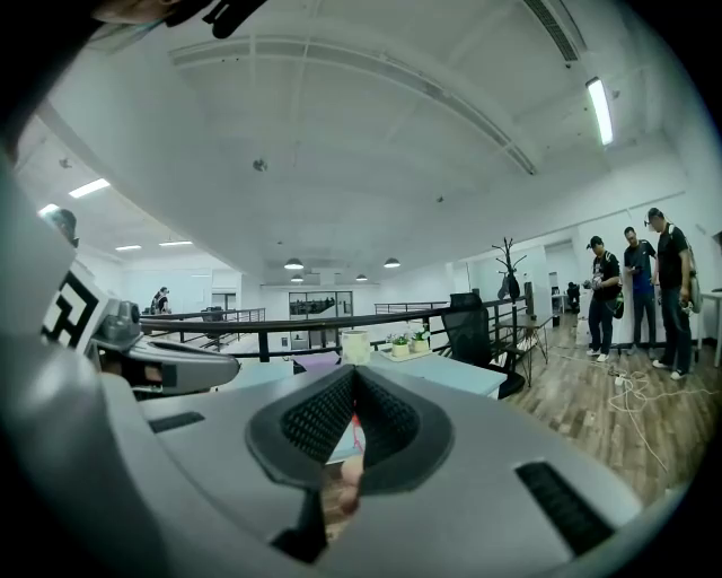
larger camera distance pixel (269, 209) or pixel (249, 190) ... Pixel (269, 209).
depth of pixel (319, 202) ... 11.7 feet.
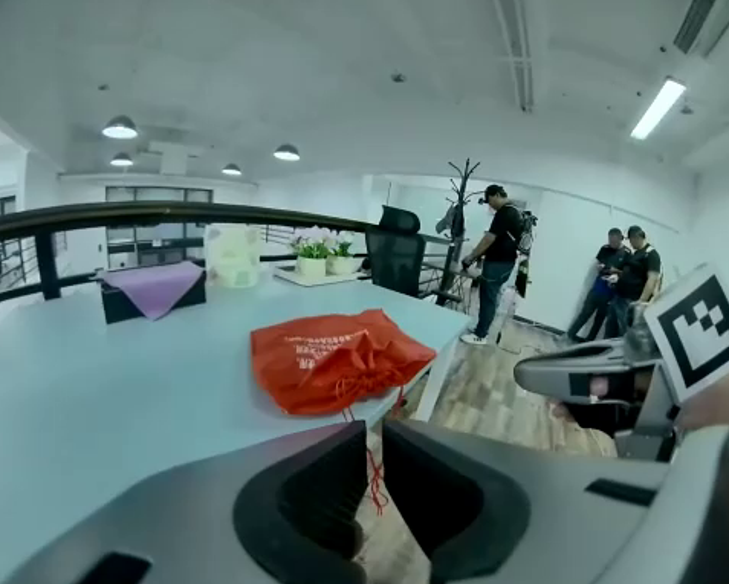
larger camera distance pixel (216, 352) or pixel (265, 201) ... Pixel (265, 201).
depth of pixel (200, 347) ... 1.1 feet.
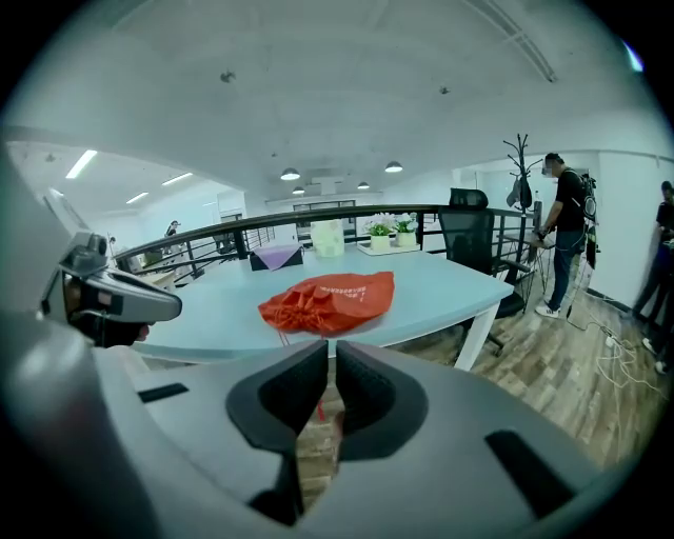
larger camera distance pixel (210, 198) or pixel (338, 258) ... Pixel (210, 198).
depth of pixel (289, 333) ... 0.9 feet.
